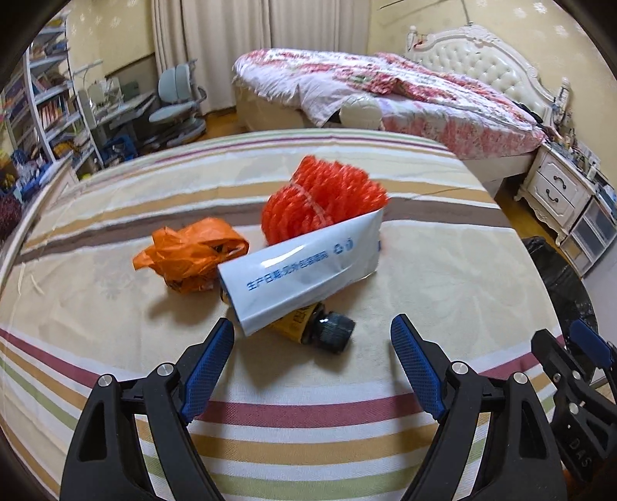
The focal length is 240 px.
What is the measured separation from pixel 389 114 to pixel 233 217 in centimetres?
50.9

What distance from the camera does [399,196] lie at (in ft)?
0.647

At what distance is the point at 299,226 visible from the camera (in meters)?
0.124

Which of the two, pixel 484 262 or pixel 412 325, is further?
pixel 484 262

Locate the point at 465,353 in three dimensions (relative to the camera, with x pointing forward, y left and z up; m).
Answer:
(0.111, -0.091, -0.056)

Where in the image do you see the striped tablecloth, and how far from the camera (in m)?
(444, 270), 0.148 m

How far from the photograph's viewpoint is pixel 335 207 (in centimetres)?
12.5

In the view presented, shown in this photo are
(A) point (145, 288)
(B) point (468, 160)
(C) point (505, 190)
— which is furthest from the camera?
(C) point (505, 190)

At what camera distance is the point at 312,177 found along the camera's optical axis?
0.416ft

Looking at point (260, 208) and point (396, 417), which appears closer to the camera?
point (396, 417)

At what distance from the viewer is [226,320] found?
109mm

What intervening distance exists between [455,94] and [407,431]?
104.4cm

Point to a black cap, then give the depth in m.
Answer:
(328, 328), 0.105 m

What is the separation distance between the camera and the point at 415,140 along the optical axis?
29.1 centimetres

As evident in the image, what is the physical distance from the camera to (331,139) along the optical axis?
0.892 ft

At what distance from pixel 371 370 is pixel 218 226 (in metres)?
0.121

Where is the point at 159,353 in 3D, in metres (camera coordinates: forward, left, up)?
(0.112, 0.091, -0.056)

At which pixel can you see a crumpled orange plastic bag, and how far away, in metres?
(189,254), 0.113 metres

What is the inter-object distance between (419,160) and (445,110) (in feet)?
1.744

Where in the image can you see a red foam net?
(324,197)

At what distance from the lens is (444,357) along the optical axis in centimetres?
7.7
